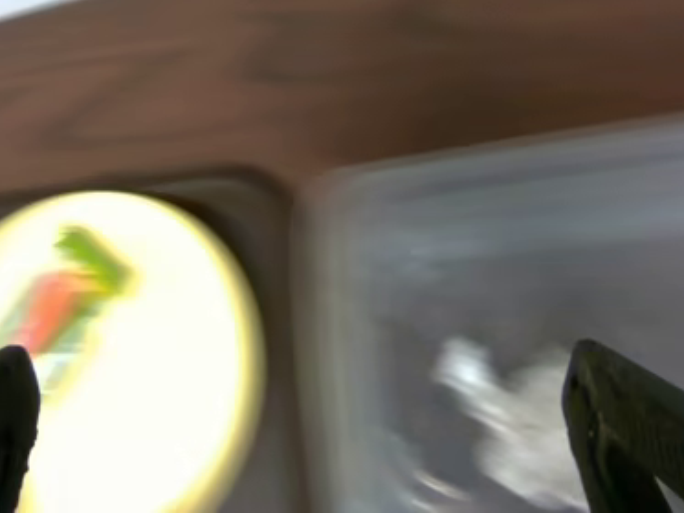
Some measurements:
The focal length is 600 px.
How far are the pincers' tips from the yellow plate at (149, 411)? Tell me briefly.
Roughly 221 mm.

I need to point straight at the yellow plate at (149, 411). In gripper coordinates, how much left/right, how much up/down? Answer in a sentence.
It's 69 mm left and 152 mm down.

